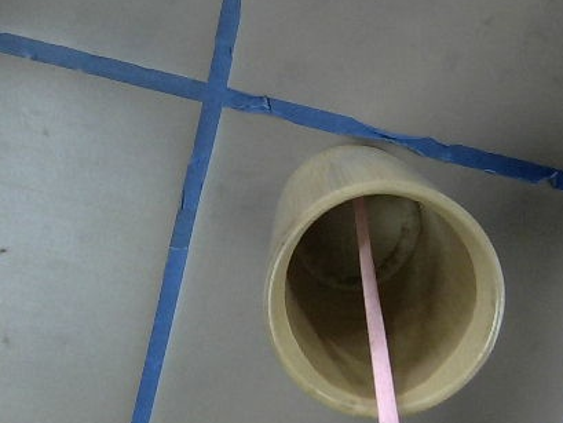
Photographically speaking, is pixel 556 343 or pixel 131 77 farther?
pixel 556 343

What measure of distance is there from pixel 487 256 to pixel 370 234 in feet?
0.395

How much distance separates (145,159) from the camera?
0.332m

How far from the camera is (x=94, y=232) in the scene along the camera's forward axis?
1.120 feet

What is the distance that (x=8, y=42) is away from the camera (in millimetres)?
323

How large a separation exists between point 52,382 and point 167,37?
7.94 inches

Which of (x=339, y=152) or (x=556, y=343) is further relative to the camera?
(x=556, y=343)

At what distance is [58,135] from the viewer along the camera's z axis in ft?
1.087

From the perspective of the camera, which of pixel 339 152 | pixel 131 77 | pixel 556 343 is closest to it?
pixel 339 152

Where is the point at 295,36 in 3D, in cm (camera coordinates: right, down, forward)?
(0.7, -8.7, 31.7)

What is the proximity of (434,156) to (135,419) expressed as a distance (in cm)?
22.2

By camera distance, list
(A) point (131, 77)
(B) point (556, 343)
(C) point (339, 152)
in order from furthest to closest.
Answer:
(B) point (556, 343), (A) point (131, 77), (C) point (339, 152)

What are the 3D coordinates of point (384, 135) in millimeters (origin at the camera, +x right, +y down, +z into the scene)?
(53, -39, 325)

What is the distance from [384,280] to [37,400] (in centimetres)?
20.9

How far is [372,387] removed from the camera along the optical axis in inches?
9.25

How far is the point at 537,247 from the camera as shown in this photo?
1.096 feet

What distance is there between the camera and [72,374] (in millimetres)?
359

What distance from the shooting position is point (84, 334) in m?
0.354

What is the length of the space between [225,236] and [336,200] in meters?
0.141

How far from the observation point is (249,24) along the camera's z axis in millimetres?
317

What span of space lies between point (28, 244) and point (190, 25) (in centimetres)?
14.6

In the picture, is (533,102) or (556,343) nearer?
(533,102)

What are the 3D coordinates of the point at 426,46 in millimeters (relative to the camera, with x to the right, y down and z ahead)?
(72, -82, 316)
